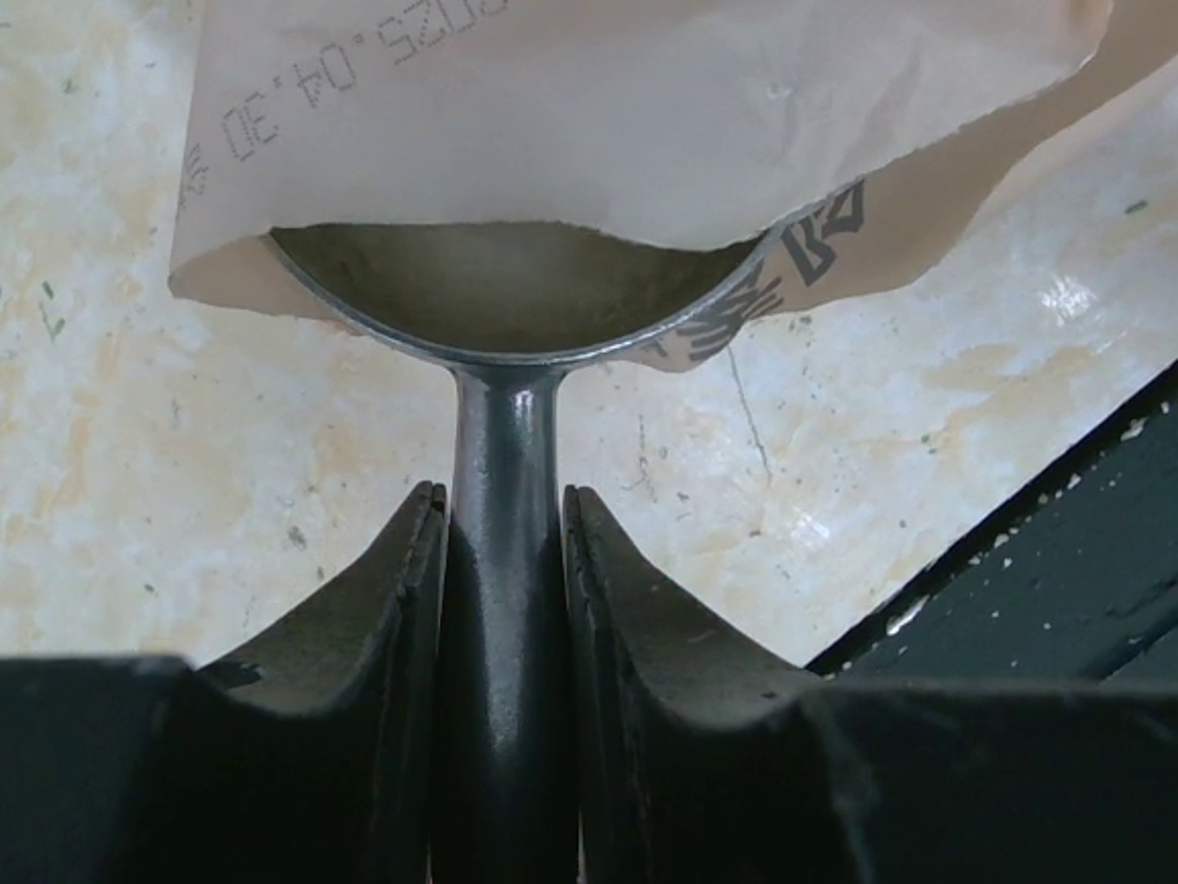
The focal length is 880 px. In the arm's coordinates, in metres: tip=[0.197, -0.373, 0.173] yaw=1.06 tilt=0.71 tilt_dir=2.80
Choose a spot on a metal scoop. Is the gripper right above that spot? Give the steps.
Metal scoop: pixel (477, 298)
Spot straight below the gripper: (507, 509)
Error right in the image: about -0.001 m
Error up in the image: about 0.037 m
Image right, in the arm's axes = (cos(yaw), sin(yaw)) = (cos(1.06), sin(1.06)) = (0.489, 0.872)
Image up, in the arm's axes = (-sin(yaw), cos(yaw)) = (-0.872, 0.489)
Move = error right * image right + error up * image up = -0.001 * (0.489, 0.872) + 0.037 * (-0.872, 0.489) = (-0.033, 0.017) m
Goal = tip + move = (0.197, -0.373) + (-0.033, 0.017) = (0.164, -0.356) m
Distance to move = sqrt((-0.033)^2 + 0.017^2) = 0.037 m
Lined up (within 0.02 m)? 0.037 >= 0.02, so no
